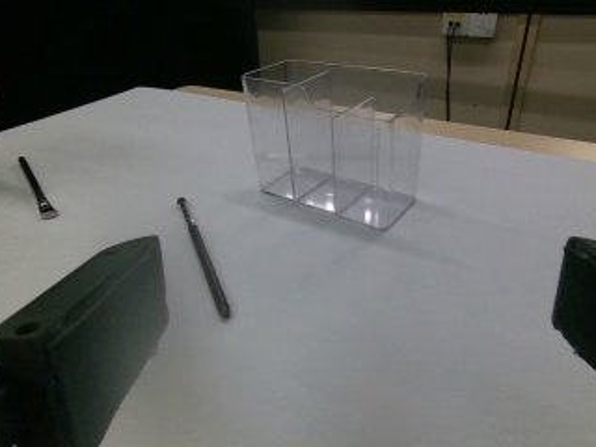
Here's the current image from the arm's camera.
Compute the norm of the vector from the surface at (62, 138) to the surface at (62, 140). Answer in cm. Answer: 0.6 cm
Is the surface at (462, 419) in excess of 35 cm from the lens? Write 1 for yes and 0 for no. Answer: 0
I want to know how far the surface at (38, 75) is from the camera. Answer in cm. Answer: 85.4 cm
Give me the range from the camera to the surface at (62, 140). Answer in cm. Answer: 51.2 cm
